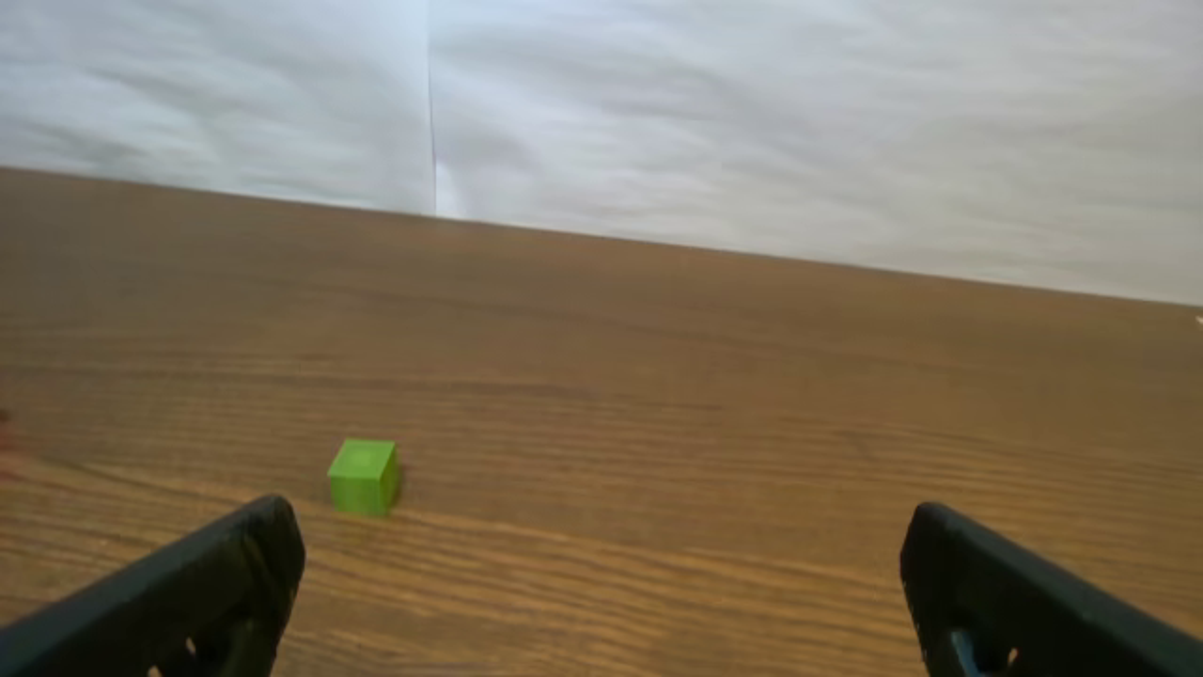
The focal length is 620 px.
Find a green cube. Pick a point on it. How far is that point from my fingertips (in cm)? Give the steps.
Where the fingertips would meet: at (600, 534), depth ≈ 9.9 cm
Green cube: at (365, 478), depth ≈ 30.5 cm
Ahead = object depth - fingertip depth = 30.5 - 9.9 = 20.6 cm
Right of the fingertips ≈ -11.6 cm
Down from the fingertips ≈ 3.6 cm
Total distance = √(ahead² + right² + down²) = √(20.6² + (-11.6)² + 3.6²) = 23.9 cm
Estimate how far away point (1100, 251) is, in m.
0.585
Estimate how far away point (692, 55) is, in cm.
53.5
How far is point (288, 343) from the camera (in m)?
0.435
